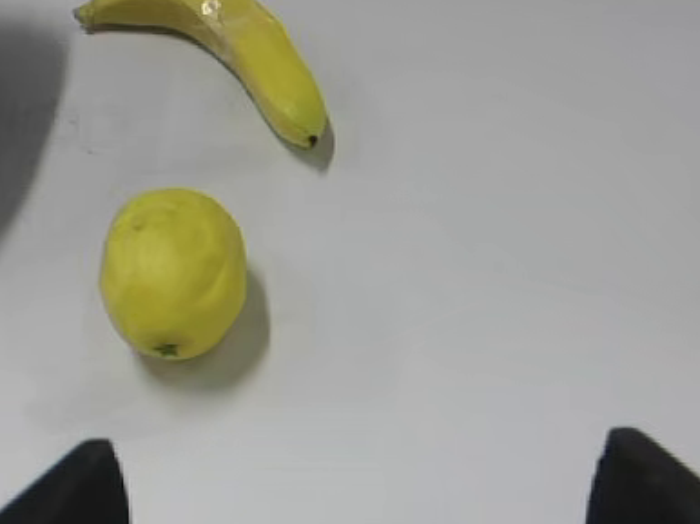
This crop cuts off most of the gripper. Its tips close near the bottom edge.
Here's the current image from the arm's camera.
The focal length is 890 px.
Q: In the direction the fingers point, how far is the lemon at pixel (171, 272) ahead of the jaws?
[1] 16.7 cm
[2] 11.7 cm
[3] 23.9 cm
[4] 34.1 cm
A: 3
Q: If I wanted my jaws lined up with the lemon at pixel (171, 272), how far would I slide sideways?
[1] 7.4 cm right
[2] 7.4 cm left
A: 2
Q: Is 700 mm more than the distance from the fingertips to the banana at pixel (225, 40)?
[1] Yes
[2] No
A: 1
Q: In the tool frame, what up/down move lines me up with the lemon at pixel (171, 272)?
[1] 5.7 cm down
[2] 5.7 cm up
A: 1
